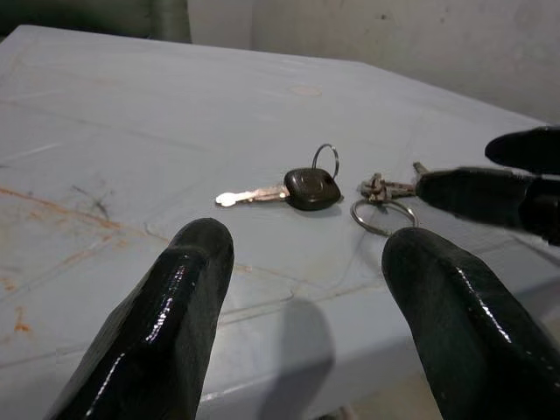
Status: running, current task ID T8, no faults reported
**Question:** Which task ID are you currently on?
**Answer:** My current task ID is T8.

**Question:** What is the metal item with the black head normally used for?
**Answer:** Opening or starting a lock, such as a vehicle's

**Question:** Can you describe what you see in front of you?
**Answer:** A key with a black head and a metal ring lies on a light grey table with scuffs and orange-brown marks. To its right is another metal ring with some small metal pieces, partly hidden by a black finger-like shape. Two glossy black gripper fingers reach in from the bottom, and a plain pale wall is behind the table.

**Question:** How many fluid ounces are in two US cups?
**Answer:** 16 fluid ounces

**Question:** Which sits closer to the camera, the black key at x=310, y=187 or the point at x=407, y=148, in this frame?
**Answer:** The black key at x=310, y=187.

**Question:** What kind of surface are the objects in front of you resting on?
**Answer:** A scuffed, light grey tabletop

**Question:** The point at x=154, y=281 from the black key at x=310, y=187, distance?
**Answer:** 16.0 cm.

